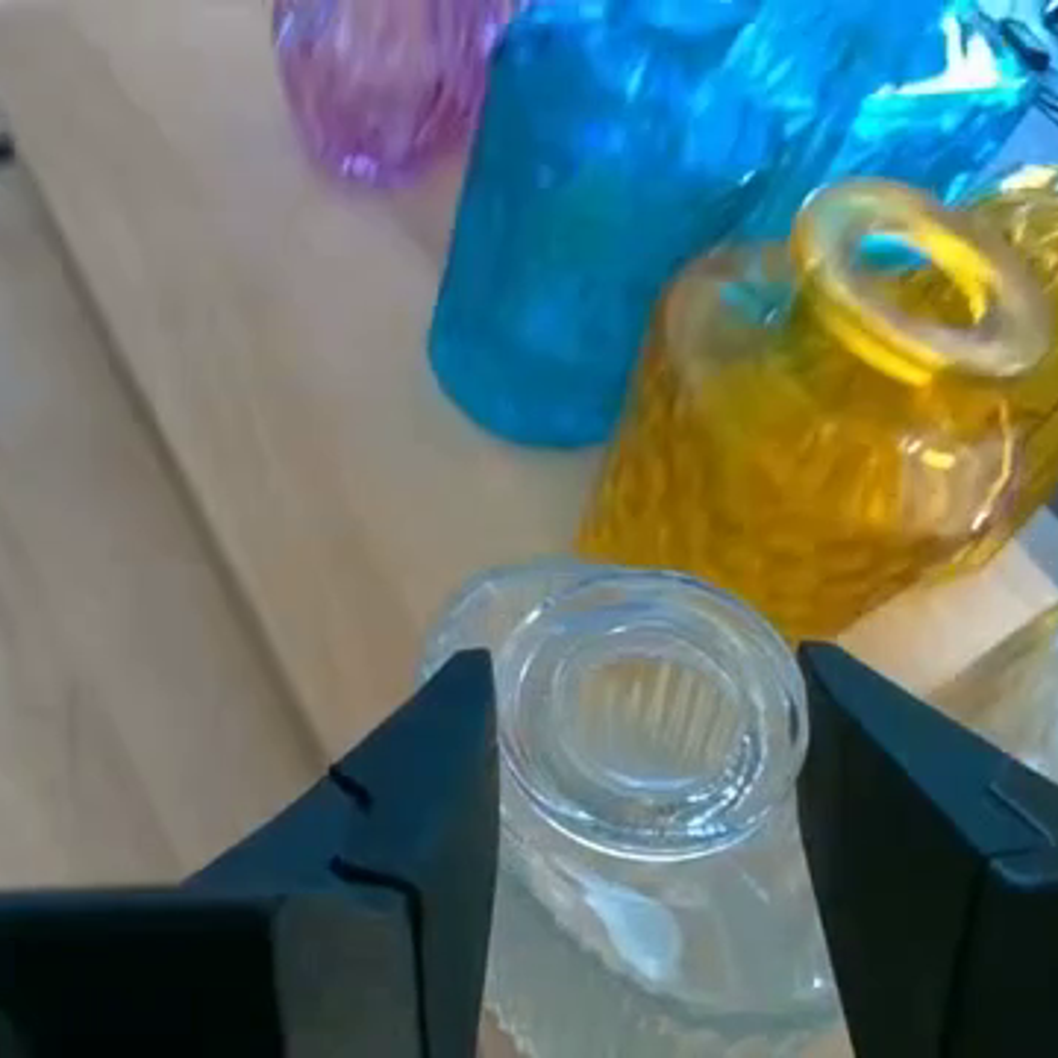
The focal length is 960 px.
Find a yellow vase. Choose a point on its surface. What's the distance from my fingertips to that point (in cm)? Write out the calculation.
Where the fingertips would meet: at (641, 695), depth ≈ 10.9 cm
Yellow vase: at (809, 471), depth ≈ 15.6 cm
Ahead = object depth - fingertip depth = 15.6 - 10.9 = 4.7 cm
Right of the fingertips ≈ 3.2 cm
Down from the fingertips ≈ -2.8 cm
Distance = sqrt(ahead^2 + right^2 + down^2) = sqrt(4.7^2 + 3.2^2 + (-2.8)^2) = 6.3 cm
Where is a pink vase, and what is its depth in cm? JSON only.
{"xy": [377, 57], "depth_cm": 24.9}
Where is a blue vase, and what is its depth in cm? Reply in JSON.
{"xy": [659, 98], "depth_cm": 19.3}
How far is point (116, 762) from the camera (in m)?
0.219
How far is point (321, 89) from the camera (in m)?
0.254
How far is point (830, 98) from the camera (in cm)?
20.3
